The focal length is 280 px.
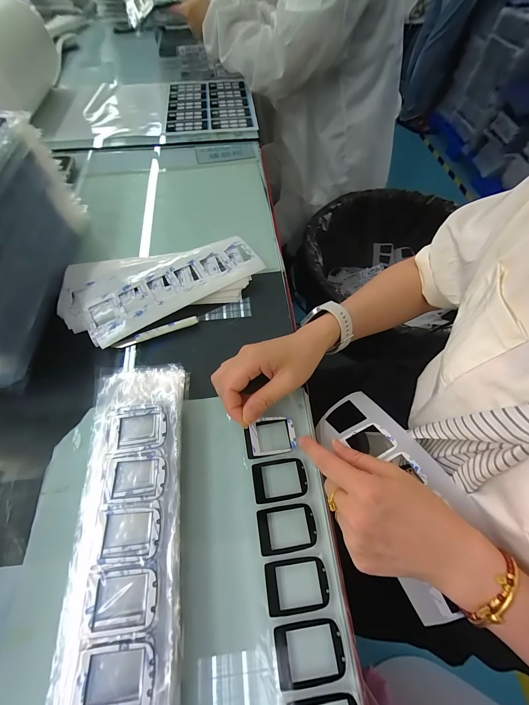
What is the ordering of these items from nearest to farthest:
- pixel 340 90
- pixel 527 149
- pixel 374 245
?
1. pixel 340 90
2. pixel 374 245
3. pixel 527 149

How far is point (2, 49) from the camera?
2.229ft

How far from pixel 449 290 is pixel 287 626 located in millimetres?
361

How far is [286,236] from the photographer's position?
849 millimetres

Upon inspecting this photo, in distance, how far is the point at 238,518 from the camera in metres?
0.26

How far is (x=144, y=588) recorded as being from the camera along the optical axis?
0.679 ft

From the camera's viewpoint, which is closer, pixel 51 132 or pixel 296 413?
pixel 296 413

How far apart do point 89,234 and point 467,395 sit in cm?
55.8

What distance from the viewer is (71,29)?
39.04 inches

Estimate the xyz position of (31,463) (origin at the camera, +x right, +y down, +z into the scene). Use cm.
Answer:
(-44.1, 20.9, 53.2)

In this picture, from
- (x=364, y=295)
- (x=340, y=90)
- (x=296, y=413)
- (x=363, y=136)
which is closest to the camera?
(x=296, y=413)

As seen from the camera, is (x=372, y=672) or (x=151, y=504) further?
(x=372, y=672)

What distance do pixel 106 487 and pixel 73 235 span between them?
391 mm

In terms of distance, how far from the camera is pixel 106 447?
0.26 m

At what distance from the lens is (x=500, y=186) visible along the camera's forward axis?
186.9 cm

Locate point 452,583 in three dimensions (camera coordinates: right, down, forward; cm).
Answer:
(13.4, 16.5, 20.2)

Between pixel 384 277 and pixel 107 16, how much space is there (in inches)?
54.09

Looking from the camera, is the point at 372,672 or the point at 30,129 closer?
the point at 30,129

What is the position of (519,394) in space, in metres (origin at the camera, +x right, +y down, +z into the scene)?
(0.177, 0.029, 0.196)

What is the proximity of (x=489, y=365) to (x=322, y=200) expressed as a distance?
30.48 inches

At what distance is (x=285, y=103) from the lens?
2.219 ft

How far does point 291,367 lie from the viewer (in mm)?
269

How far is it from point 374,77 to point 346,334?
2.655 feet
